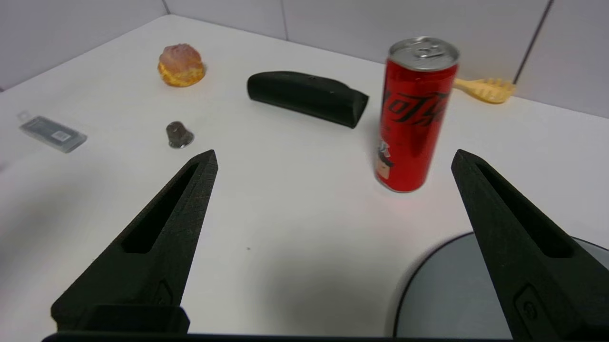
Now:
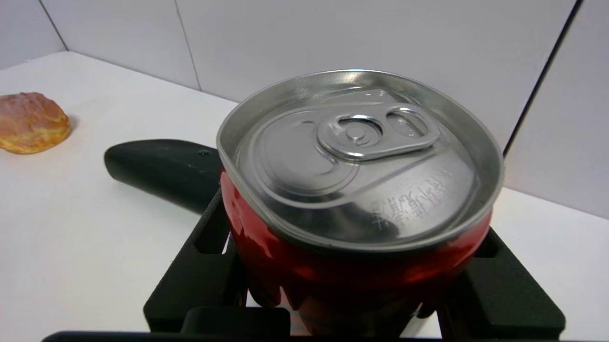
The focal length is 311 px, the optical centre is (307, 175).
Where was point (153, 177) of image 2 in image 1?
[281, 94]
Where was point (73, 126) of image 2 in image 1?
[204, 68]
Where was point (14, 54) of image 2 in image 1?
[138, 19]
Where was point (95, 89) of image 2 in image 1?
[206, 42]
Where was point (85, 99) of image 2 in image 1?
[202, 50]
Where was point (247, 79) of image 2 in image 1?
[328, 28]
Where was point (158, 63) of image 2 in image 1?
[252, 20]
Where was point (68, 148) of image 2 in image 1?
[207, 83]
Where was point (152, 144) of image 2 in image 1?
[276, 73]
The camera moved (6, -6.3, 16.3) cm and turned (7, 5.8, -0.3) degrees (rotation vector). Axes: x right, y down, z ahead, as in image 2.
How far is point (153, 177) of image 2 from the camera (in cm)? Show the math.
Same point in image 1: (281, 94)
Lens distortion: small
Corrected for the turn = (281, 94) rotated by (-7, -5.8, 0.3) degrees = (250, 133)
Parallax in x = 250 - 153 = 97 px
Pixels from centre = 250 - 307 = -57 px
Depth = (focal length * move right - pixels from centre * move ahead) / parallax = (311 * 6 - (-57) * 16.3) / 97 = (1866 - (-929.1)) / 97 = 2795.1 / 97 = 28.8 cm
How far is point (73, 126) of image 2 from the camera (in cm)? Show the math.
Same point in image 1: (204, 68)
Lens distortion: small
Corrected for the turn = (204, 68) rotated by (-7, -5.8, 0.3) degrees = (172, 105)
Parallax in x = 172 - 73 = 99 px
Pixels from centre = 172 - 307 = -135 px
Depth = (focal length * move right - pixels from centre * move ahead) / parallax = (311 * 6 - (-135) * 16.3) / 99 = (1866 - (-2200.5)) / 99 = 4066.5 / 99 = 41.1 cm
